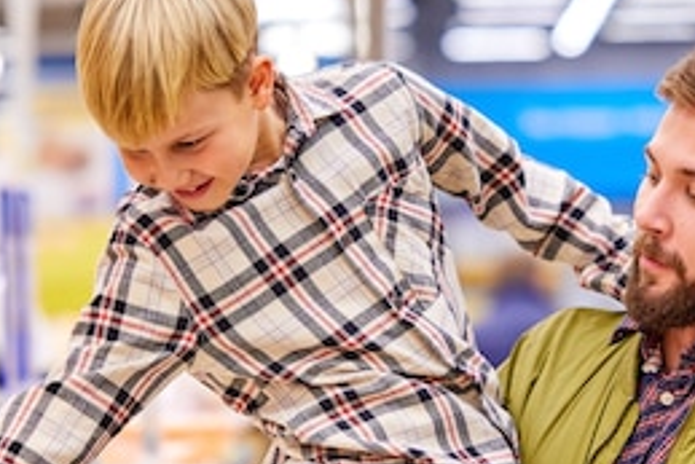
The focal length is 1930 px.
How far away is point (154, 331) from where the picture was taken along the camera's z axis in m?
1.94

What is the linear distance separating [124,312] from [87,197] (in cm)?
857

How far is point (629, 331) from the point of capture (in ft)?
6.65

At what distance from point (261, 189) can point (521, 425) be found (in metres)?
0.39

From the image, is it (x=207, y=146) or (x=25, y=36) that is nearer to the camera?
(x=207, y=146)

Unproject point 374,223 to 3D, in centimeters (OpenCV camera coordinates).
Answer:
(3, -1, 198)

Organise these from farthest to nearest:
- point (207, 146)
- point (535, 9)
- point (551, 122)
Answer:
1. point (535, 9)
2. point (551, 122)
3. point (207, 146)

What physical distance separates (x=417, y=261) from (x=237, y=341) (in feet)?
0.68

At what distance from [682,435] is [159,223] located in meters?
0.56

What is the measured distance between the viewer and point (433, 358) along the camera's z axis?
195 cm

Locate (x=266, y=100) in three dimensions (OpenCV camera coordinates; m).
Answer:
(-0.08, -0.13, 1.90)

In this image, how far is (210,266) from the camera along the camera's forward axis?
1.92m

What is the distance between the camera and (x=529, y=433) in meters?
2.03

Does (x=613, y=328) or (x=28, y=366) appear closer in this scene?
(x=613, y=328)

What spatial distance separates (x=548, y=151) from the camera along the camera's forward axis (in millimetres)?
12911

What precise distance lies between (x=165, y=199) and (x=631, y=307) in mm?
475

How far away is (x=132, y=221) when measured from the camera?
1.95m

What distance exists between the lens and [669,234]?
1.87 m

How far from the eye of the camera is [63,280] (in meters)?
9.47

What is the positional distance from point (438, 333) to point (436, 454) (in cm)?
13

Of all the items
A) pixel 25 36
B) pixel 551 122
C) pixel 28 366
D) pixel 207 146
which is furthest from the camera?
pixel 551 122

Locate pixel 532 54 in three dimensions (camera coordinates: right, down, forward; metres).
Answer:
(2.12, -2.02, 22.19)
